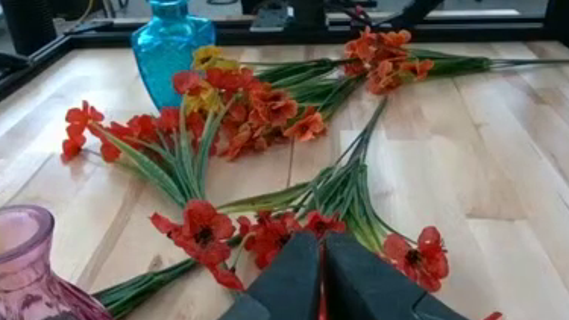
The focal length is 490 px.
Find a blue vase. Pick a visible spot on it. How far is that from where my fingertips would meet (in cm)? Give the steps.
Where the fingertips would meet: at (321, 251), depth ≈ 11.0 cm
Blue vase: at (175, 32), depth ≈ 48.1 cm
Forward = object depth − fingertip depth = 48.1 − 11.0 = 37.1 cm
Right of the fingertips ≈ -10.9 cm
Down from the fingertips ≈ -14.9 cm
Straight-line distance = √(forward² + right² + down²) = √(37.1² + (-10.9)² + (-14.9)²) = 41.4 cm
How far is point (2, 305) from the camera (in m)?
0.189
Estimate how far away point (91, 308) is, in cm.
22.3
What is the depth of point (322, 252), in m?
0.095
